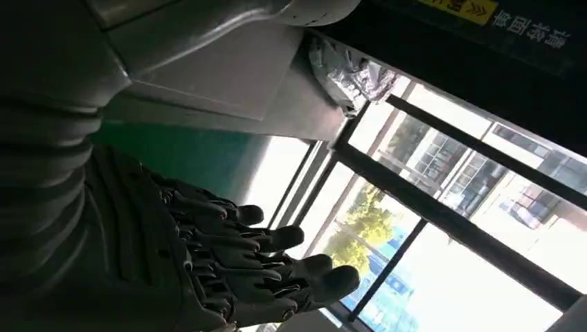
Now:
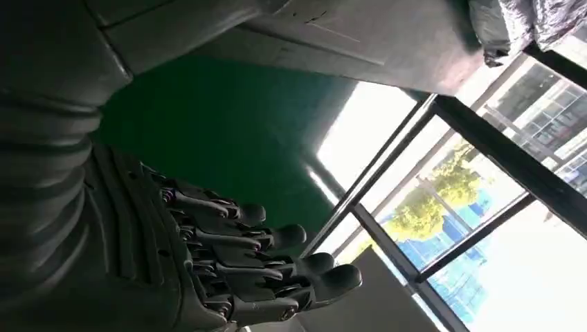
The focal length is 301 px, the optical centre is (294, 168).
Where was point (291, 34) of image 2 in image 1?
[191, 104]
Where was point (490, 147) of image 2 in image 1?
[386, 184]
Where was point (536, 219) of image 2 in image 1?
[439, 243]
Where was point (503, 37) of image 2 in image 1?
[345, 98]
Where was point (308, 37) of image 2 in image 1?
[203, 105]
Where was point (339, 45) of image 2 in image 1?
[227, 109]
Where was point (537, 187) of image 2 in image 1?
[432, 213]
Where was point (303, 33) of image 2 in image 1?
[199, 103]
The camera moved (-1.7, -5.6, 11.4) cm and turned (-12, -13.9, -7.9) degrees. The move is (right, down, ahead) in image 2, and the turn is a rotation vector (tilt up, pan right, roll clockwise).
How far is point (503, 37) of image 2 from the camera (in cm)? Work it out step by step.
Match in image 1: (345, 98)
Lens distortion: small
Corrected for the turn = (345, 98) rotated by (12, 13.9, 7.9) degrees = (448, 33)
Shift in x = 448 - 503 = -55 px
Pixels from centre = 448 - 294 = 154 px
Depth = (focal length * move right - pixels from centre * move ahead) / shift = (301 * (-1.7) - 154 * 11.4) / (-55) = (-511.7 - 1755.6) / (-55) = -2267.3 / (-55) = 41.2 cm
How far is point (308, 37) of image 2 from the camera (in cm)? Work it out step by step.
Match in image 1: (203, 105)
Lens distortion: small
Corrected for the turn = (203, 105) rotated by (12, 13.9, 7.9) degrees = (289, 32)
Shift in x = 289 - 308 = -19 px
Pixels from centre = 289 - 294 = -5 px
Depth = (focal length * move right - pixels from centre * move ahead) / shift = (301 * (-1.7) - (-5) * 11.4) / (-19) = (-511.7 - (-57)) / (-19) = -454.7 / (-19) = 23.9 cm
